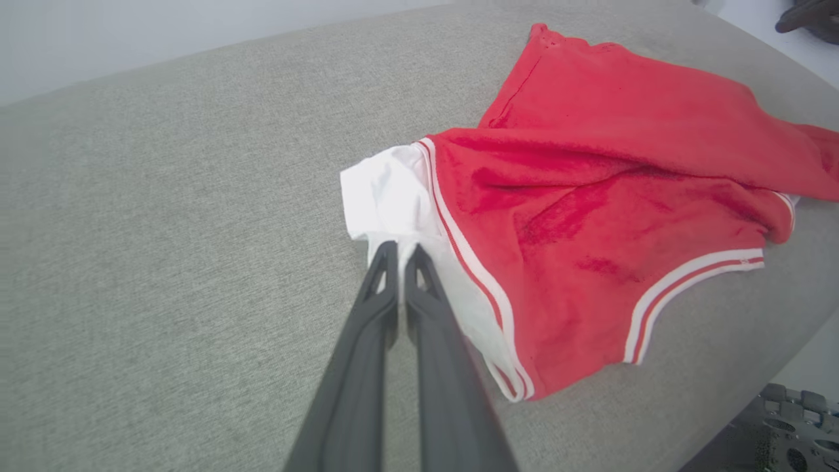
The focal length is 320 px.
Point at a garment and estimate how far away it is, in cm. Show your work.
Position in the image: (619, 184)
Endpoints: (513, 70), (689, 286)
Size in pixels = √((689 − 513)² + (286 − 70)²) = 279 px
Real size ≈ 23.2 cm
Distance = focal length × real size ÷ size in pixels = 320 × 23.2 ÷ 279 = 26.6 cm
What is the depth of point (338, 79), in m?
0.298
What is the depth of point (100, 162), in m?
0.233
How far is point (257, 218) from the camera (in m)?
0.209
